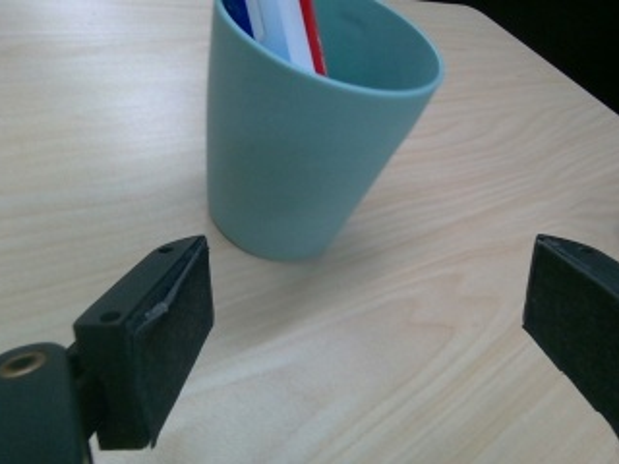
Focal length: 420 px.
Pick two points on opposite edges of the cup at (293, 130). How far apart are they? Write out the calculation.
Real size ≈ 7.8 cm
Edges: (207, 130), (409, 130)
Size in the image = 409 − 207 = 202 px
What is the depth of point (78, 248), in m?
0.174
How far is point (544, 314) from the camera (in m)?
0.089
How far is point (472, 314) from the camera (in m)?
0.221
